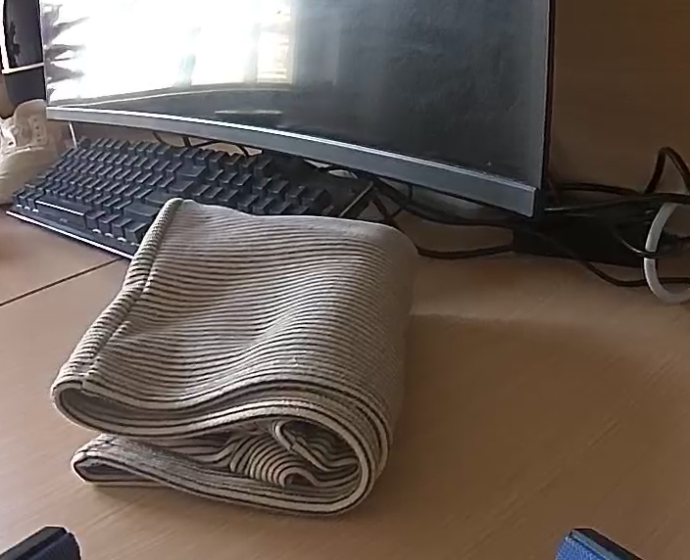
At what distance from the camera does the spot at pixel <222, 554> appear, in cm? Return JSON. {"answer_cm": 28.3}
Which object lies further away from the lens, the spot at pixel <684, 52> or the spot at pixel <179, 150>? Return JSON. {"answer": "spot at pixel <179, 150>"}
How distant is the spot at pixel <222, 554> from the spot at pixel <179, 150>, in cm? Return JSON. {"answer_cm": 45.5}
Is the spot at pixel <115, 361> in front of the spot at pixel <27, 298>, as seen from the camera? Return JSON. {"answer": true}
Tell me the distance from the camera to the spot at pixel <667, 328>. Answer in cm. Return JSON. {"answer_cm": 41.4}
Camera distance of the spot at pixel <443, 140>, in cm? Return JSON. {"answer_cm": 39.9}
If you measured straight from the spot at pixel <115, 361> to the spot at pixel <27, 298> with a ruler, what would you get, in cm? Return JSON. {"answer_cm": 27.3}
